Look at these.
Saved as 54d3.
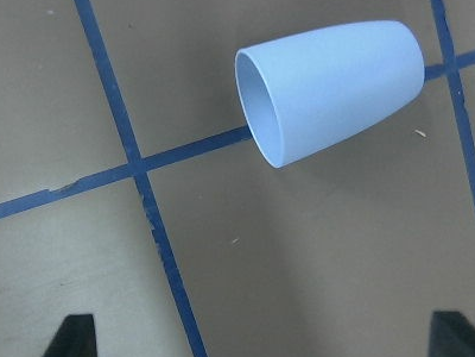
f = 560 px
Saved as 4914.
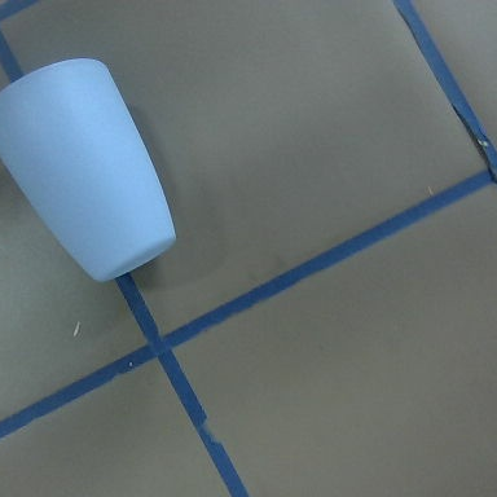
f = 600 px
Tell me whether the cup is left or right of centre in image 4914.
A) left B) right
A) left
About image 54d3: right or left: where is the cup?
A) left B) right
B) right
